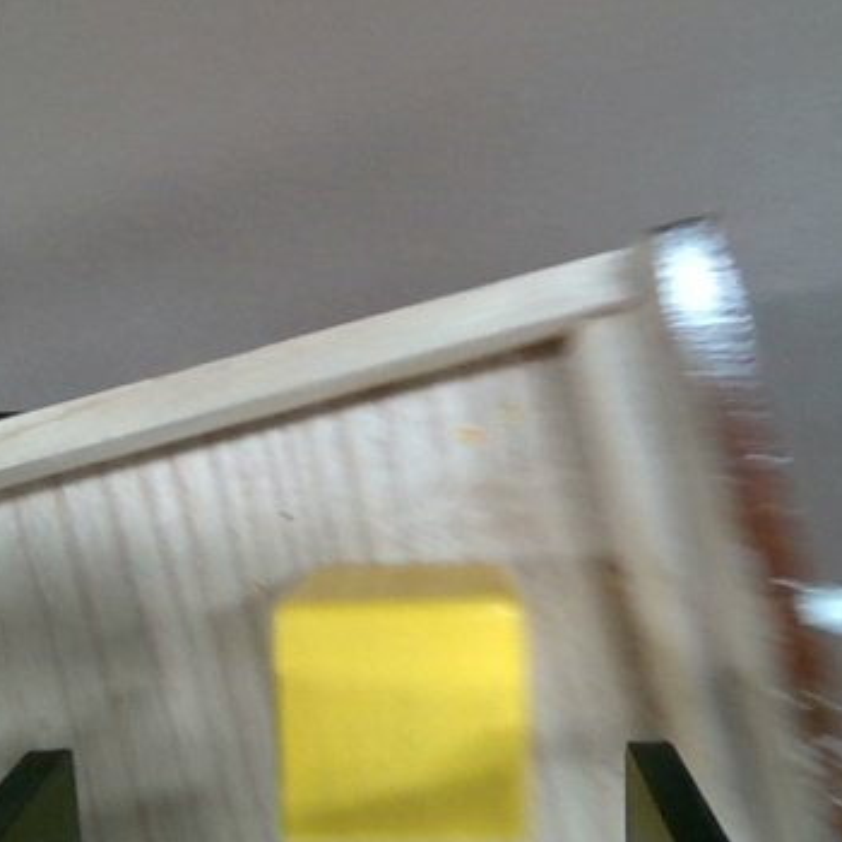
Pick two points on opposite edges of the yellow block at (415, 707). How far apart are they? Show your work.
Real size: about 5.2 cm
Edge pixels: (277, 712), (527, 703)
Size in the image = sqrt((527 - 277)^2 + (712 - 703)^2) = 250 px
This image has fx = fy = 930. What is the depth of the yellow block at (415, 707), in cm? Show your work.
Distance from the camera = focal length * real size / size in the image = 930 * 5.2 / 250 = 19.3 cm
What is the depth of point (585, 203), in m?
0.330
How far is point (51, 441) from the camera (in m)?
0.186
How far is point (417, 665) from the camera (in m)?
0.192
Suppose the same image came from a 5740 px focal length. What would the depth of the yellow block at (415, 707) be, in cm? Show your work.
Distance from the camera = focal length * real size / size in the image = 5740 * 5.2 / 250 = 119.4 cm
